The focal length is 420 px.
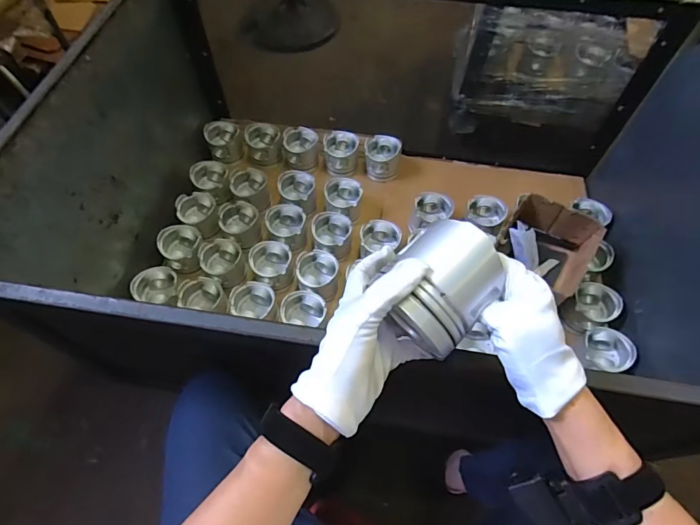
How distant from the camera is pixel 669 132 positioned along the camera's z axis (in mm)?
849

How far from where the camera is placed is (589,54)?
1.220 meters

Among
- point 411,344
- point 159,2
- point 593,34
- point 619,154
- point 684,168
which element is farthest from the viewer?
point 593,34

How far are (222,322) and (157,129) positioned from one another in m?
0.691

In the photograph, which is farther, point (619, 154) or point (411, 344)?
point (619, 154)

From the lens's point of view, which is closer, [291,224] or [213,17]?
[291,224]

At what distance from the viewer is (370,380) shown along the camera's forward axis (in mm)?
341

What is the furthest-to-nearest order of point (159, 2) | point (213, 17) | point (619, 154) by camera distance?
1. point (213, 17)
2. point (619, 154)
3. point (159, 2)

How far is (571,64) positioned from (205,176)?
1.096 m

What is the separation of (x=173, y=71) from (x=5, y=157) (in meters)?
0.487

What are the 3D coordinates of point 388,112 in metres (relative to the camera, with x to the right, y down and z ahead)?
(0.149, -0.578, 1.635)

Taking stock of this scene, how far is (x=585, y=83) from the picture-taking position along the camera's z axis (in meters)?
1.201

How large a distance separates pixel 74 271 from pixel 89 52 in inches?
14.87

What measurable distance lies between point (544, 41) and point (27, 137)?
1288mm

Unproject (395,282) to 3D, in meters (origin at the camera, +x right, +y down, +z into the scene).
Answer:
(0.035, 0.016, 0.329)

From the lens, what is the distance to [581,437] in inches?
12.64

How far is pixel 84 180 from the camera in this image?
0.740 m

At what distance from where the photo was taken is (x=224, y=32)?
5.893 ft

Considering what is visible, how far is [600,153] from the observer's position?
1.086m

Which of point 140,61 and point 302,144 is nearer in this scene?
point 140,61

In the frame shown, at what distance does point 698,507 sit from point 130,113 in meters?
1.440

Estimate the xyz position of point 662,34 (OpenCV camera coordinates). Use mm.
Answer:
(626, -458, 849)

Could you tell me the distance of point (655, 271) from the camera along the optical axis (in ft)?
2.695
